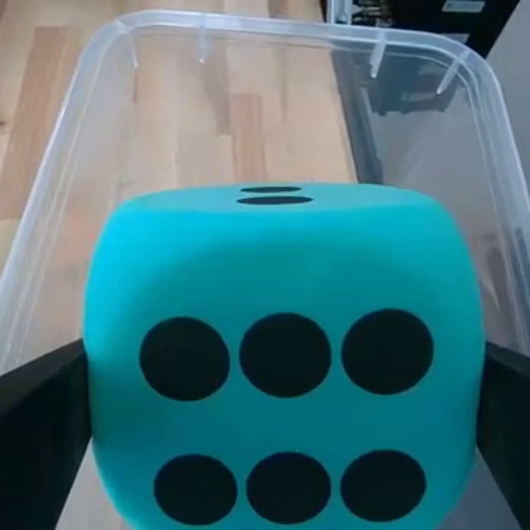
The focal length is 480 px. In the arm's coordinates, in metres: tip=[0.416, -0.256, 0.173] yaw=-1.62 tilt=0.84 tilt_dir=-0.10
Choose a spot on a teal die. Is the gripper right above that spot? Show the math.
Teal die: pixel (286, 367)
Spot straight below the gripper: (281, 351)
Error right in the image ≈ -0.003 m
Error up in the image ≈ -0.010 m
Image right, in the arm's axes = (cos(yaw), sin(yaw)) = (cos(-1.62), sin(-1.62)) = (-0.049, -0.999)
Image up, in the arm's axes = (-sin(yaw), cos(yaw)) = (0.999, -0.049)
Move = error right * image right + error up * image up = -0.003 * (-0.049, -0.999) + (-0.010) * (0.999, -0.049) = (-0.010, 0.003) m
Target = tip + move = (0.416, -0.256) + (-0.010, 0.003) = (0.406, -0.253) m
Distance to move = sqrt((-0.010)^2 + 0.003^2) = 0.010 m
Lined up (within 0.02 m)? 0.010 < 0.02, so yes
